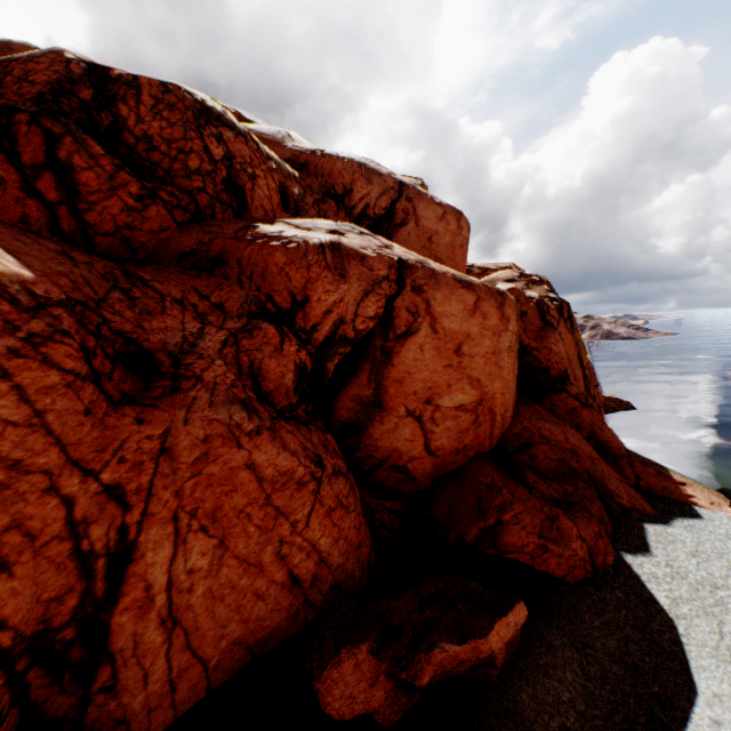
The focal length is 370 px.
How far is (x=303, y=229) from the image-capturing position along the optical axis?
17.8m

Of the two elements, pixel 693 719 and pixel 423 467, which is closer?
pixel 693 719

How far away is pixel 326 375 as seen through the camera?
14.6 metres

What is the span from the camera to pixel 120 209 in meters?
13.6

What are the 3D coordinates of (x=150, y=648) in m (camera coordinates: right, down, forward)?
(-4.99, 6.55, 8.47)

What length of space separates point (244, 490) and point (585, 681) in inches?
435

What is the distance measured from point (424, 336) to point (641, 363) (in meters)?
77.6

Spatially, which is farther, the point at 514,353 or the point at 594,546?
the point at 514,353

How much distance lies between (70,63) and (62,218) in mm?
6078

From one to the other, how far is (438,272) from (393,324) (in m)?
3.89

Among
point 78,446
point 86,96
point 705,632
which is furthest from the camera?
point 86,96

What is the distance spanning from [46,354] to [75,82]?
41.9 feet

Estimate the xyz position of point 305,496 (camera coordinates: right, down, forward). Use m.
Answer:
(-1.89, 4.11, 11.49)

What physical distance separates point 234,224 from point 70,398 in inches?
402

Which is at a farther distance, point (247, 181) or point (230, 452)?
point (247, 181)

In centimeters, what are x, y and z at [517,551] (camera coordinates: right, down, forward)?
(575, 700, 1378)

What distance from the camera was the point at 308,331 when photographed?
1410cm

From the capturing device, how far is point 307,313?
13922mm

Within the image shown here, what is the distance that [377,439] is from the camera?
54.9 ft

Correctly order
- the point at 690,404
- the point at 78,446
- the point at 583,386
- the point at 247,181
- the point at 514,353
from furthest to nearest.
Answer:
the point at 690,404 → the point at 583,386 → the point at 514,353 → the point at 247,181 → the point at 78,446

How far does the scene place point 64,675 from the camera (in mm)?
7527

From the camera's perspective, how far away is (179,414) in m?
9.79

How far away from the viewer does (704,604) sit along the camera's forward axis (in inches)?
515
